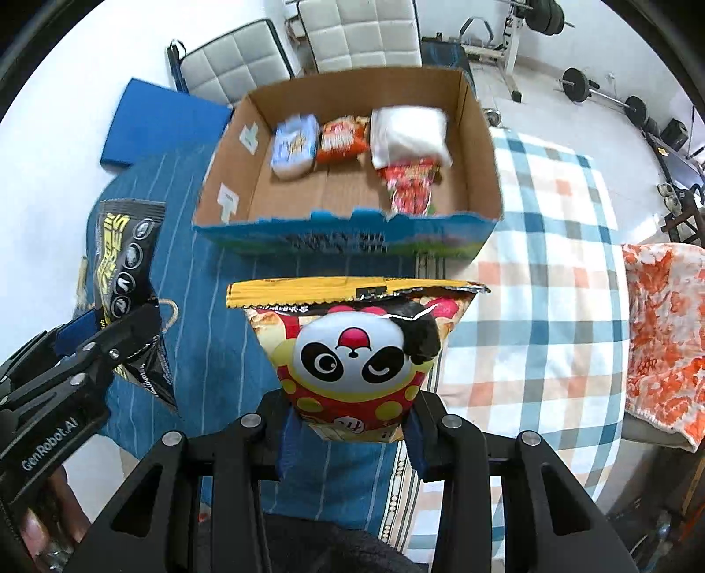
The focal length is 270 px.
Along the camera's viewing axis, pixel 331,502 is 11.4 in out.
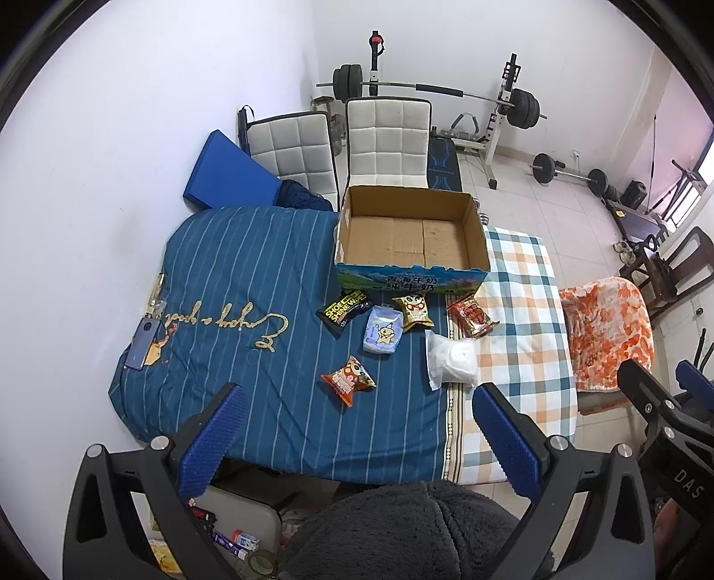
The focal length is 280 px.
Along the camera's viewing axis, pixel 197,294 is 26.0 in out.
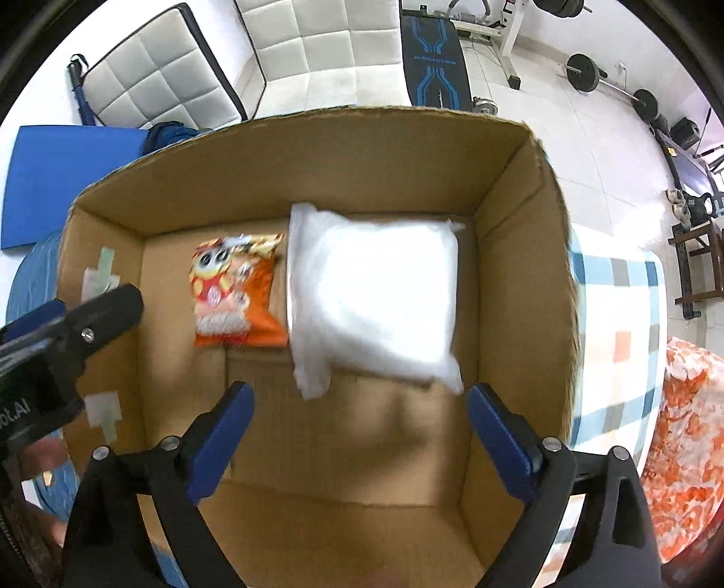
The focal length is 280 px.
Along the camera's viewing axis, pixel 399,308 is 5.5 in out.
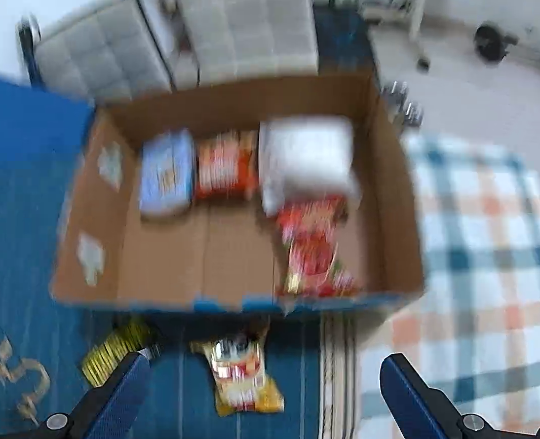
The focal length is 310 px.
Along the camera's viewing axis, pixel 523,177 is 14.1 in out.
